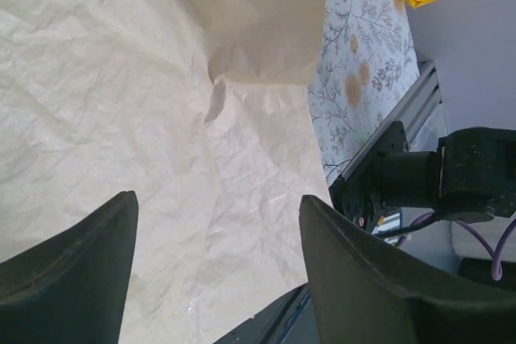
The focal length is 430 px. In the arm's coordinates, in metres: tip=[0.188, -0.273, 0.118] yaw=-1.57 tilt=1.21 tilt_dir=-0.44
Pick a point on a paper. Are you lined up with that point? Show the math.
Paper: pixel (126, 83)
Spot straight below the gripper: (65, 202)
Gap right in the picture ≈ 0.033 m
Gap up in the picture ≈ 0.071 m
Picture right, in the arm's axes = (cos(yaw), sin(yaw)) = (cos(-1.57), sin(-1.57)) = (0.001, -1.000)
Picture up, in the arm's axes = (-sin(yaw), cos(yaw)) = (1.000, 0.001)
Move = gap right × picture right + gap up × picture up = 0.033 × (0.001, -1.000) + 0.071 × (1.000, 0.001) = (0.071, -0.033) m
Goal = tip + move = (0.188, -0.273) + (0.071, -0.033) = (0.259, -0.306) m
Length of the move = √(0.071² + (-0.033)²) = 0.078 m
Lined up (within 0.02 m)? 0.078 ≥ 0.02, so no
